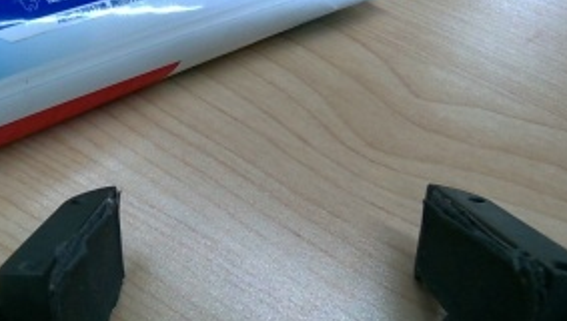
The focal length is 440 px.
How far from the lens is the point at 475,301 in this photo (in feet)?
0.25

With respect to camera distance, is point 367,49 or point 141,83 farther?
point 367,49

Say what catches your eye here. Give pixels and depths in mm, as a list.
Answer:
- tube (57, 39): 106 mm

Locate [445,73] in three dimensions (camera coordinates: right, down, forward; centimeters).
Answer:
(5.0, -2.7, 14.5)

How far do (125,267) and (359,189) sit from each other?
64mm

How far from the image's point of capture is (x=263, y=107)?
132 millimetres

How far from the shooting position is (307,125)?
0.426 ft

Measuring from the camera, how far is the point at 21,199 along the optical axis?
10.9 cm

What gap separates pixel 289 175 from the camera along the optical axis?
120 mm

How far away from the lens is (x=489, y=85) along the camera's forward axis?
144 millimetres

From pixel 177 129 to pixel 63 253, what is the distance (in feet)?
0.22

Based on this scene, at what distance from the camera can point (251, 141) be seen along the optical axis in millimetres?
125

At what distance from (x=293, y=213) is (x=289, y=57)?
56mm

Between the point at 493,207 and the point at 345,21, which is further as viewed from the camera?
the point at 345,21

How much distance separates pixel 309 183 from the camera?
119 millimetres

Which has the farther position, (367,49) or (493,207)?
(367,49)

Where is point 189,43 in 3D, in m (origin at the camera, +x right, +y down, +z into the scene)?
(-0.027, -0.033, 0.124)

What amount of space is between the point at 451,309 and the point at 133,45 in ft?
0.32
